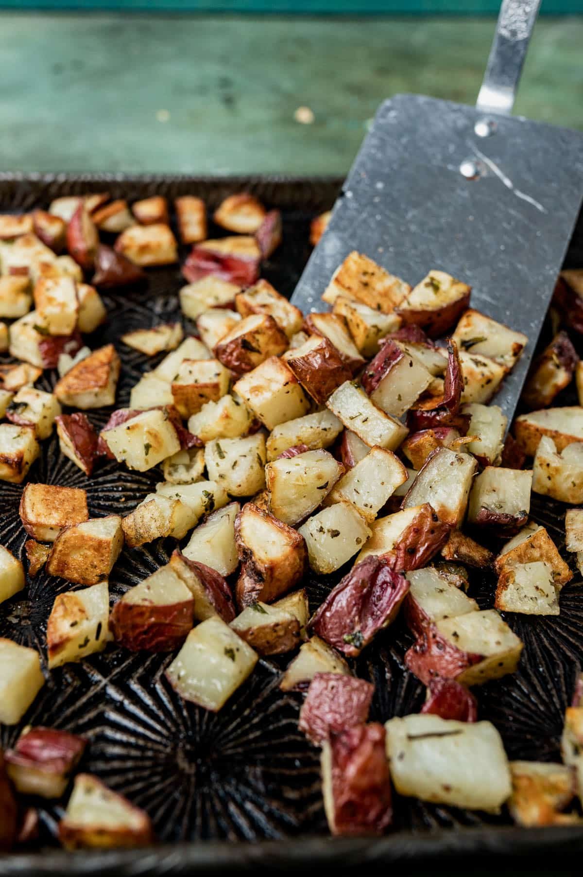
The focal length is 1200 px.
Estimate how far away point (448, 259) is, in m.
0.371
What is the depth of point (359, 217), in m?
0.385
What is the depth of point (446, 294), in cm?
34.9
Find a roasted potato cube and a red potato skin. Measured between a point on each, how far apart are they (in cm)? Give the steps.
Roasted potato cube: at (448, 761), depth ≈ 25.4 cm
Red potato skin: at (360, 781), depth ≈ 24.7 cm
Offset in the image plane ≈ 1.9 cm
Depth offset = 25.4 - 24.7 = 0.7 cm
Distance = √(offset in the image plane² + depth offset²) = √(1.9² + 0.7²) = 2.0 cm
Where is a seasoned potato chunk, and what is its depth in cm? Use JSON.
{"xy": [51, 510], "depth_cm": 31.1}
